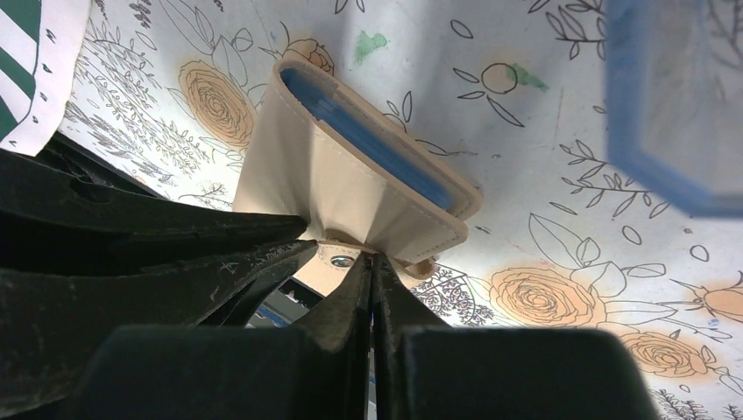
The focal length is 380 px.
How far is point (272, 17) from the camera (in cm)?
11.0
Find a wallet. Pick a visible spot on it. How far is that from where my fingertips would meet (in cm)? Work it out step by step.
Where the fingertips would meet: at (373, 261), depth ~ 14.9 cm
Wallet: at (339, 171), depth ~ 11.9 cm
Forward = object depth - fingertip depth = 11.9 - 14.9 = -3.0 cm
Right of the fingertips ~ -1.0 cm
Down from the fingertips ~ -3.2 cm
Distance = sqrt(forward**2 + right**2 + down**2) = sqrt((-3.0)**2 + (-1.0)**2 + (-3.2)**2) = 4.5 cm
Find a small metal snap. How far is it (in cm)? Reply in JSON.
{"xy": [342, 258], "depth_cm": 15.1}
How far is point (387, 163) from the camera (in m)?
0.12
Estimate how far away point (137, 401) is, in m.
0.03
